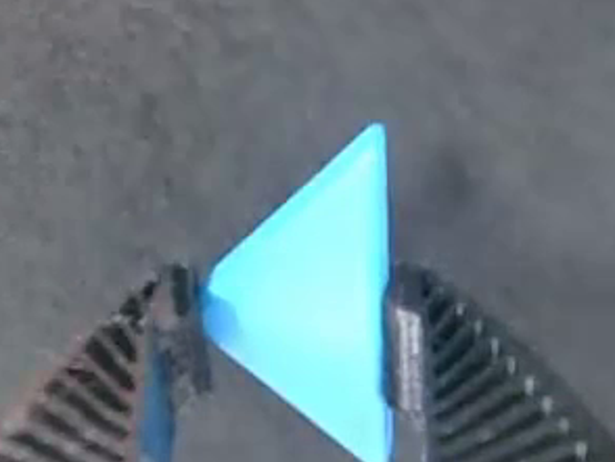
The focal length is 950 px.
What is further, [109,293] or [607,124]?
[109,293]

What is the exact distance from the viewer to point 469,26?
0.420 ft

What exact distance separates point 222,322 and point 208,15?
43 millimetres

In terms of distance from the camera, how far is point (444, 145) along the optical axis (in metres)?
0.138

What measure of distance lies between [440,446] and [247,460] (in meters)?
0.086

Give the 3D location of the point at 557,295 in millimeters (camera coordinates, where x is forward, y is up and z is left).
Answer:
(150, -10, -40)

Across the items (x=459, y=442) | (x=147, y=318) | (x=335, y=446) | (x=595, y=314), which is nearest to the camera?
(x=459, y=442)

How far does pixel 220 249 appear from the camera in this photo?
0.503ft

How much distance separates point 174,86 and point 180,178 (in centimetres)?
1.5

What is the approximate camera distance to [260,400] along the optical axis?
16.9 cm

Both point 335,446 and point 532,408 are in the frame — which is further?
point 335,446

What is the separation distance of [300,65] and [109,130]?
0.104ft

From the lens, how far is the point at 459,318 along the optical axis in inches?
4.65

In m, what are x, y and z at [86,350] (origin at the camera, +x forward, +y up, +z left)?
(0.113, -0.014, 0.026)

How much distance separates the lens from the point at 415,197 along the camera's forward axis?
14.3 cm

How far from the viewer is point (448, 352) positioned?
4.40 inches

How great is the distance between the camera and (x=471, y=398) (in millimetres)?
104
